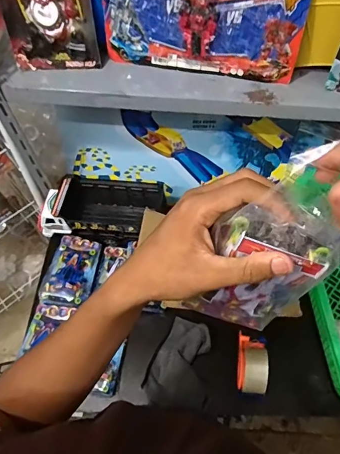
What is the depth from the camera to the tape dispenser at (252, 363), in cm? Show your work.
Edges: (254, 338), (251, 394)
True span parallel to the image plane ~ 12.1 cm
Apparent span = sqrt((254 - 251)**2 + (394 - 338)**2) = 56 px
Focal length ~ 380 px
Depth = focal length * true span / apparent span = 380 * 12.1 / 56 = 82.1 cm
